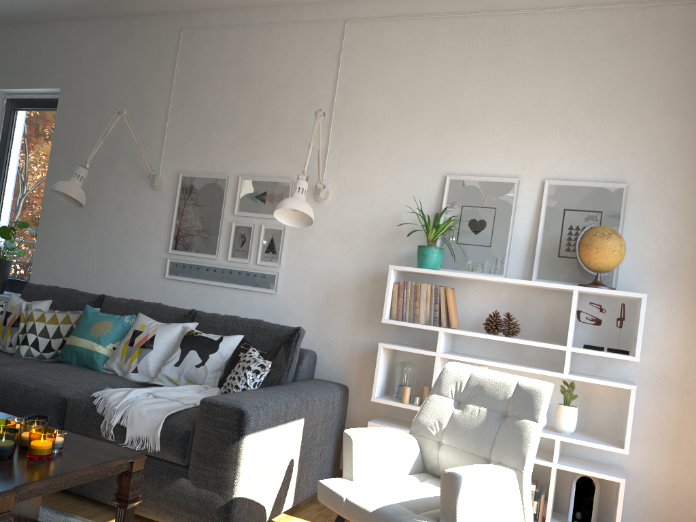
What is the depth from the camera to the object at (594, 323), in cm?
280.7
